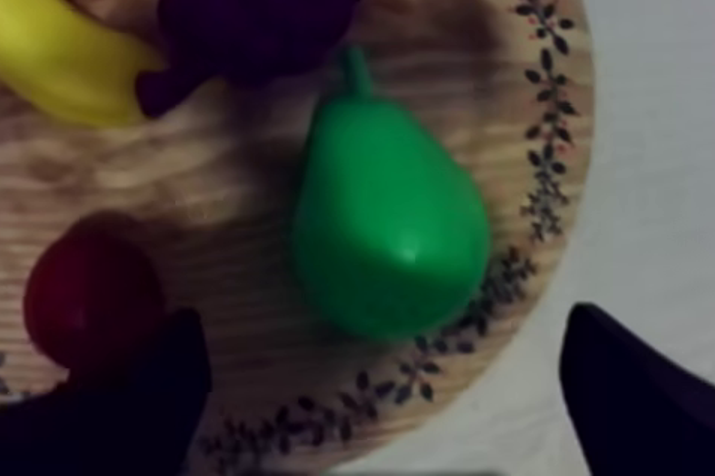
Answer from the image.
Input: Could you tell me how far apart the round wooden board seen at (469, 29) and the pear seen at (393, 238) really are (cm)? Round it.
Output: 10
Input: Measured side to side, is the pear seen at (393, 238) larger than 16 centimeters? Reply YES or NO.
Output: NO.
Input: What's the distance from my viewpoint to the pear seen at (393, 238) (cm)? Round it.
Output: 16
Input: The round wooden board seen at (469, 29) — depth (cm)? Round it.
Output: 22
